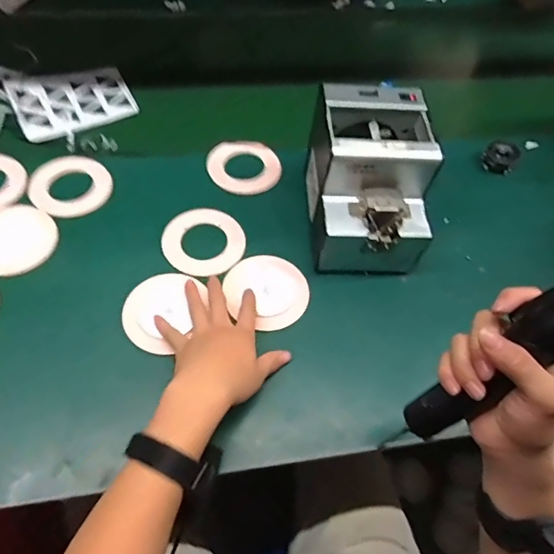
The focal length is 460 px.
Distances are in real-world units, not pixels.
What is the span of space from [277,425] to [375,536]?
0.240 meters

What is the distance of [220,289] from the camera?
0.546 meters

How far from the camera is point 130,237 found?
0.616 metres

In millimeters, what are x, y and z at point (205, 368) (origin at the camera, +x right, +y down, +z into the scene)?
(-65, 83, 419)

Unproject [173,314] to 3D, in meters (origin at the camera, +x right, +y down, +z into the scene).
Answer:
(-0.117, 0.042, 0.524)

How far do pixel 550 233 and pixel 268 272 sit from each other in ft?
1.339

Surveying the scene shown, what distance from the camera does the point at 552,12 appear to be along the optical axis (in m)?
1.015

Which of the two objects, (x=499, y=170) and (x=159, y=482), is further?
(x=499, y=170)

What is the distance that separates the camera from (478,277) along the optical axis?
1.987ft

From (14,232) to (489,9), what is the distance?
3.585 feet

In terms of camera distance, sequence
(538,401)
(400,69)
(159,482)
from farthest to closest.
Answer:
(400,69)
(159,482)
(538,401)

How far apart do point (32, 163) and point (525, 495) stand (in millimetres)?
700

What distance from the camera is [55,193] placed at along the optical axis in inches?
23.86

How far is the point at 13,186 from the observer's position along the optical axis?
2.002 ft

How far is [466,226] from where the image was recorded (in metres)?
0.635

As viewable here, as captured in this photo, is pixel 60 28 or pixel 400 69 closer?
pixel 400 69

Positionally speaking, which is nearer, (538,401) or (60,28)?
(538,401)

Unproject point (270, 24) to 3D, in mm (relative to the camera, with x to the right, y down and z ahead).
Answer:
(-14, -522, 954)

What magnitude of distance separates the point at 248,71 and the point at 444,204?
62.1 centimetres

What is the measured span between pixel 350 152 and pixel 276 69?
62.3cm

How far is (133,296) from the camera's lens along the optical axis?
1.756 ft

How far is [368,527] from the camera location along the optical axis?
1.942 feet

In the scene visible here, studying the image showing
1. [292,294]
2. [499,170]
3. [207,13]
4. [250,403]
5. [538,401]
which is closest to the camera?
[538,401]
